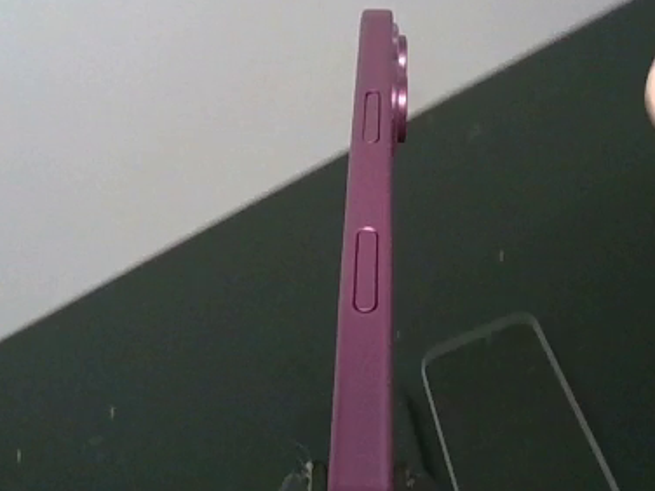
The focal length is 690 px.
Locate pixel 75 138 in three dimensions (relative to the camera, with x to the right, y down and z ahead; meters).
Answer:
(-0.213, -0.090, 0.589)

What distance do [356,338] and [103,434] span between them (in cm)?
45.3

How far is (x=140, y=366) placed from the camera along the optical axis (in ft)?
1.77

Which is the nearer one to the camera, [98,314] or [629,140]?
[629,140]

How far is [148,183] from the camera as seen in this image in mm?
622

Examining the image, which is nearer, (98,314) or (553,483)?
(553,483)

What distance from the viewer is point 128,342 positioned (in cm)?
57.2

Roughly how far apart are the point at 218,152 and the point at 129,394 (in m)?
0.23

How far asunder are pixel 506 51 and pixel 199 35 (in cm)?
27.0

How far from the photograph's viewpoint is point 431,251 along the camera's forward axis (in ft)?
1.58

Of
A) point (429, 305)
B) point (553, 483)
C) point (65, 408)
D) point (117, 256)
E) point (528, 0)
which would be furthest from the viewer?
point (117, 256)

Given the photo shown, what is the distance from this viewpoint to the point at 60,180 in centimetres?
60.5

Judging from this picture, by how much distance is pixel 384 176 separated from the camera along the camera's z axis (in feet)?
0.39

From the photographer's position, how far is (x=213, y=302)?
0.56 m

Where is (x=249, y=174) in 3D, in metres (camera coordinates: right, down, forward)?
(-0.071, -0.064, 0.636)

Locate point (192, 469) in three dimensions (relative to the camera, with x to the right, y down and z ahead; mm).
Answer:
(-86, 143, 433)

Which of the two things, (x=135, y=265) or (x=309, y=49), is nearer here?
(x=309, y=49)

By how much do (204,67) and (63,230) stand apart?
200mm

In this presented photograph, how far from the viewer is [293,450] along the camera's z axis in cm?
40.6

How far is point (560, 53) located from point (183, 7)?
1.058 feet

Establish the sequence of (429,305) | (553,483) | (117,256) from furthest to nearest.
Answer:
(117,256) → (429,305) → (553,483)

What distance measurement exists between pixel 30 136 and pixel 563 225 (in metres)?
0.43

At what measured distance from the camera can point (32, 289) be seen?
2.157 feet
